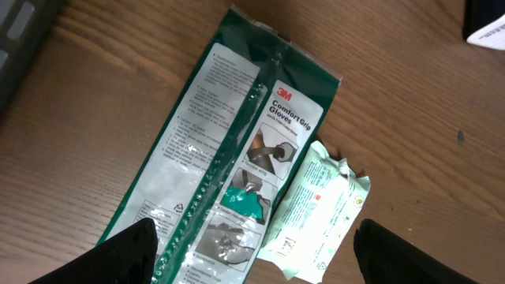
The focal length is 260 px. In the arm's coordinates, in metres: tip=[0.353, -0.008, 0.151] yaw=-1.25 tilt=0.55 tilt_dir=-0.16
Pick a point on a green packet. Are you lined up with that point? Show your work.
Green packet: at (222, 164)
Going straight down, the gripper lands at: (209, 182)
Gap right in the picture: about 0.011 m
Gap up in the picture: about 0.016 m
Picture right, in the arm's axes = (cos(yaw), sin(yaw)) = (cos(-1.25), sin(-1.25)) = (0.315, -0.949)
Picture up, in the arm's axes = (-sin(yaw), cos(yaw)) = (0.949, 0.315)
Move = gap right * picture right + gap up * picture up = 0.011 * (0.315, -0.949) + 0.016 * (0.949, 0.315) = (0.019, -0.005) m
New position = tip + move = (0.353, -0.008) + (0.019, -0.005) = (0.372, -0.013) m
Distance to move = sqrt(0.019^2 + (-0.005)^2) = 0.01965 m
Lined up (within 0.02 m)? 0.01965 < 0.02, so yes
